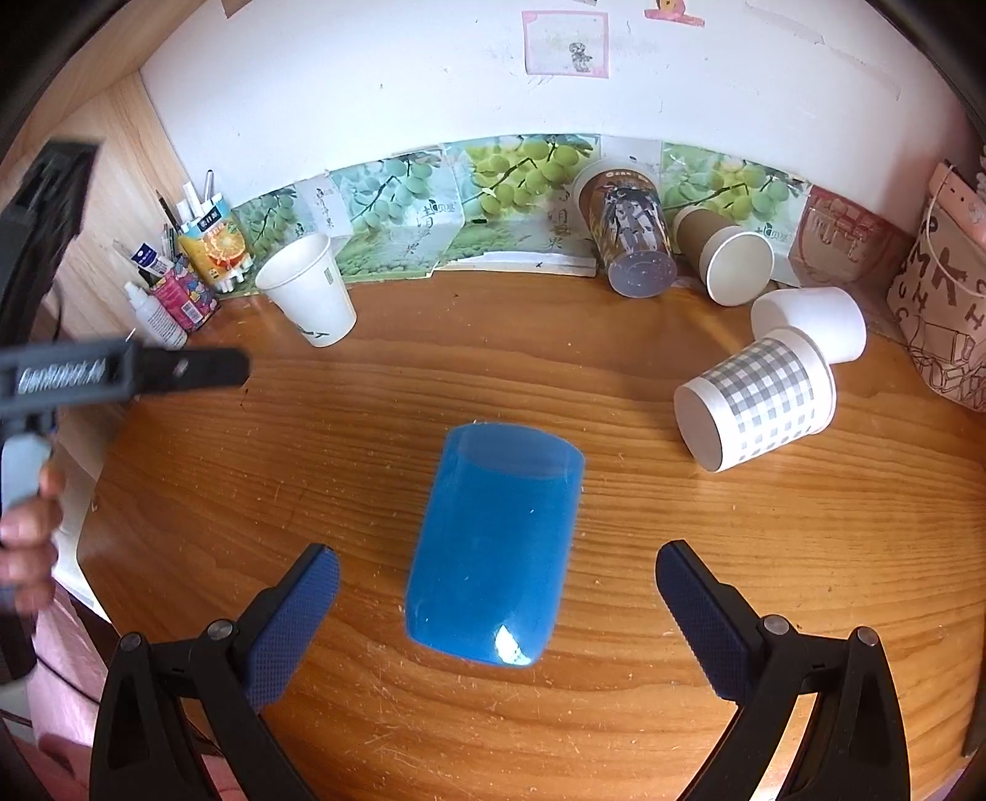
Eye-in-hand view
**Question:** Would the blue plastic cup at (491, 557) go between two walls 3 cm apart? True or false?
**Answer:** False.

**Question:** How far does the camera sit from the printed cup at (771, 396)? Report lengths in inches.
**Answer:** About 6 in.

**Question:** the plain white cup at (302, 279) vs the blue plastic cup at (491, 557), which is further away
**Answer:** The plain white cup.

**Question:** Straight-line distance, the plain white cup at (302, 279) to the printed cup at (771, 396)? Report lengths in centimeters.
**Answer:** About 32 cm.

